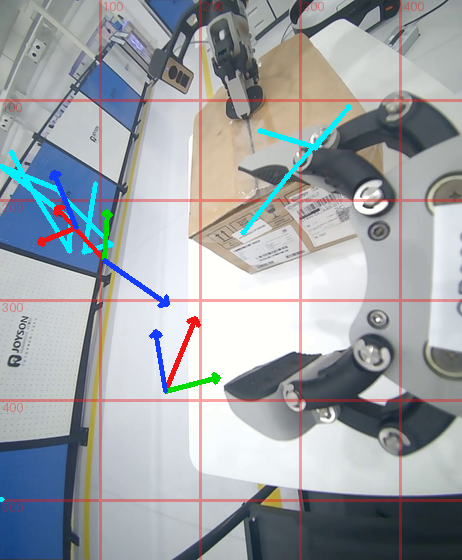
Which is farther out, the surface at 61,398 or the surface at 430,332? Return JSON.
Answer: {"estimate": "surface at 61,398"}
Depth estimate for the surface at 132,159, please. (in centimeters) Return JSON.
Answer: {"estimate_cm": 339.8}
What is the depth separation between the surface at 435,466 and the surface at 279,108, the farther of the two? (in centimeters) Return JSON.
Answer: {"estimate_cm": 7.7}
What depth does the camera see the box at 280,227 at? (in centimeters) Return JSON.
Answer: {"estimate_cm": 28.1}
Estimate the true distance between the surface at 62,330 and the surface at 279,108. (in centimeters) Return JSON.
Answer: {"estimate_cm": 241.3}
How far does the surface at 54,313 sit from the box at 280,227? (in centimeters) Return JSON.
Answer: {"estimate_cm": 236.1}
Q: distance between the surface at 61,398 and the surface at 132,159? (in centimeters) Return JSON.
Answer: {"estimate_cm": 345.5}
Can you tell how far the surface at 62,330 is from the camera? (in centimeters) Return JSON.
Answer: {"estimate_cm": 187.6}
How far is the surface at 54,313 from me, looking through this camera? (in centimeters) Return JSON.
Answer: {"estimate_cm": 185.4}
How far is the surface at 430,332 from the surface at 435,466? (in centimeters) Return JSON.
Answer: {"estimate_cm": 28.5}
